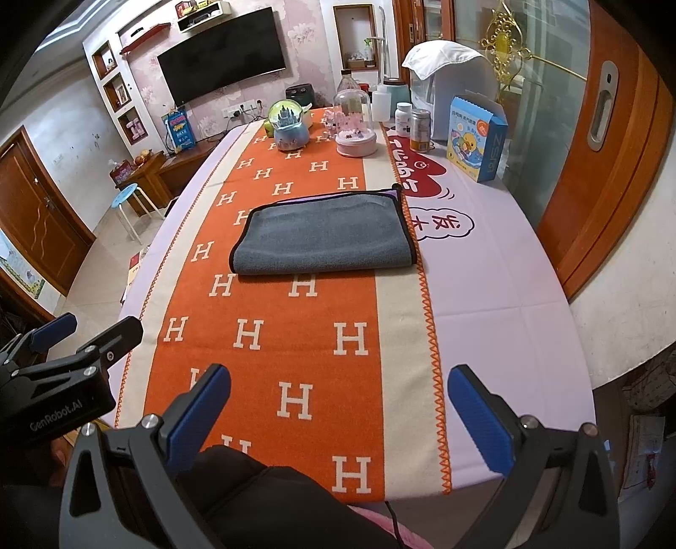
distance from the point at column 402, row 347 to the point at column 189, row 290 in metres? Number only. -> 0.379
Tell me how far into the scene the point at column 442, row 399 sits, measured from the camera. Use metres. Number only. -> 0.275
Check whether the point at column 372, row 343 lies at a greater depth than the point at column 351, row 93. Write 1 for yes and 0 for no. -> 0
